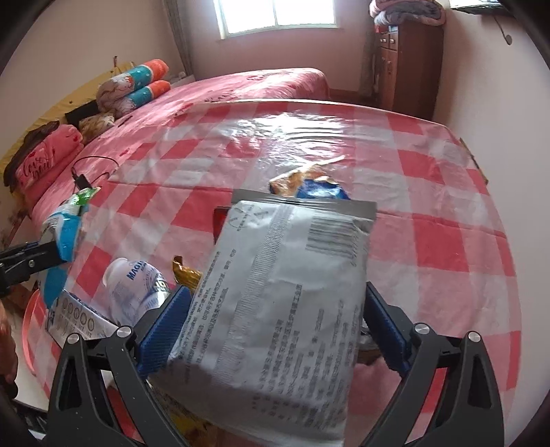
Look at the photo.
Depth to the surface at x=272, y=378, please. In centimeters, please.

Measured from the camera, the surface at x=272, y=378 is 6.8 centimeters away.

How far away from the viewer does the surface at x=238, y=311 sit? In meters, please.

The estimated depth of the surface at x=238, y=311 from the camera is 0.088 meters.

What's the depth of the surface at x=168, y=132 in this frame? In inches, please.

The z-distance from the camera to the surface at x=168, y=132 is 13.8 inches.

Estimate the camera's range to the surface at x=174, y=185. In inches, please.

The z-distance from the camera to the surface at x=174, y=185 is 9.3 inches.

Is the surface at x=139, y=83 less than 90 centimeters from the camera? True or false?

false

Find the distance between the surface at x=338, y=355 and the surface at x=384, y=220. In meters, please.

The vector from the surface at x=338, y=355 to the surface at x=384, y=220 has a length of 0.130 meters.

